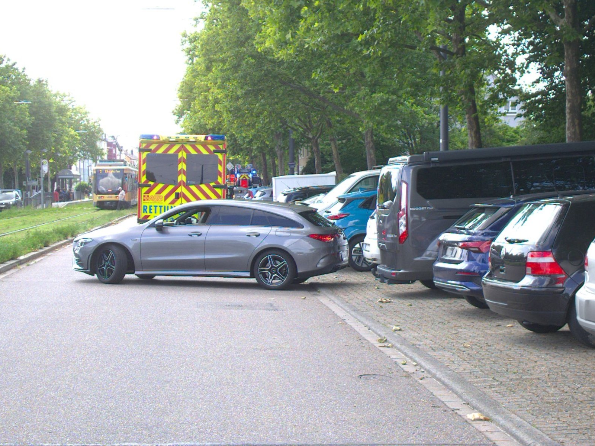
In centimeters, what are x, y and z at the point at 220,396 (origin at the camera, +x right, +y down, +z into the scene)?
(-59, 132, 973)

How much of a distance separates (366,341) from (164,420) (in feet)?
16.8

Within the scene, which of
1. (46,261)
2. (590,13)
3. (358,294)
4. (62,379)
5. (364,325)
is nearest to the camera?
(62,379)

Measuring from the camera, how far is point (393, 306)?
17.1 metres

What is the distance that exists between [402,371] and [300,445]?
3557mm

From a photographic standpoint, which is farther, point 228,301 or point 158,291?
point 158,291

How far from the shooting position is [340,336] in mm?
13828

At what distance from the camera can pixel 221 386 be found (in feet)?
33.3

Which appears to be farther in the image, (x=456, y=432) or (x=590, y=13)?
(x=590, y=13)

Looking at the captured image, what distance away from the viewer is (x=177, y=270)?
20821mm

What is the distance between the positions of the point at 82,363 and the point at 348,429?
3.67m

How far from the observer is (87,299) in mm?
17781

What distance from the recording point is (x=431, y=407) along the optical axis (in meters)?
9.29

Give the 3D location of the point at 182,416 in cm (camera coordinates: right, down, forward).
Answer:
(-79, 132, 878)

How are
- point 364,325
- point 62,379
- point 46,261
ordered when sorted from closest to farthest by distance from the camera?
point 62,379 < point 364,325 < point 46,261

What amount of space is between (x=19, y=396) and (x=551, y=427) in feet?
12.8

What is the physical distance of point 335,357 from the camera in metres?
12.1

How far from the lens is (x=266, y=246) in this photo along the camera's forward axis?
20.4 metres

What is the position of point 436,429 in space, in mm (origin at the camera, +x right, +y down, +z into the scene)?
(918, 1362, 8460)

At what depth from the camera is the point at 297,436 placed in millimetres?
8135

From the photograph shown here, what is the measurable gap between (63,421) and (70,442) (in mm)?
770

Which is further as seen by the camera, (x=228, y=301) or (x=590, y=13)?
(x=590, y=13)

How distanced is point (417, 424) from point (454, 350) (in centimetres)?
369
